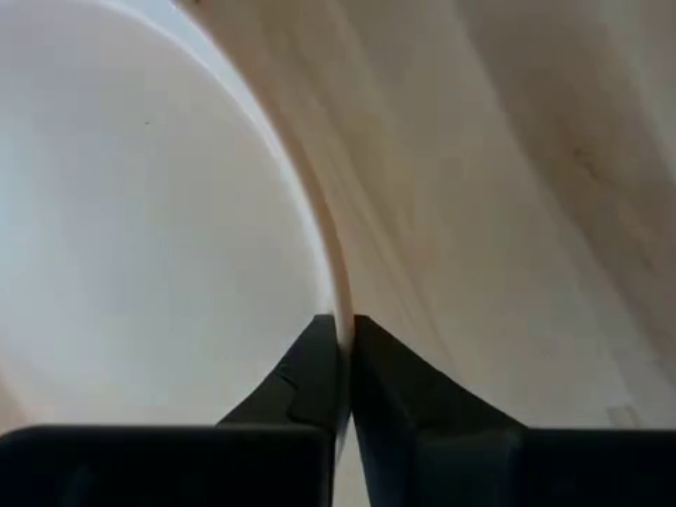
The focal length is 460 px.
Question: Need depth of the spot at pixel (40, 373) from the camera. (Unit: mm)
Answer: Approximately 157 mm

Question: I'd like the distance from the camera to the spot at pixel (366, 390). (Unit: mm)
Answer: Approximately 82 mm

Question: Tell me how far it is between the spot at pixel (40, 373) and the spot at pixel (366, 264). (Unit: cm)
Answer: Approximately 15.0 cm

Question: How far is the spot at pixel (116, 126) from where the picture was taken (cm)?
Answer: Approximately 12.0 cm

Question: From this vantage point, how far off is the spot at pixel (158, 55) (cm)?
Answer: Approximately 10.9 cm

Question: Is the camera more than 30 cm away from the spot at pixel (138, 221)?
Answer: No

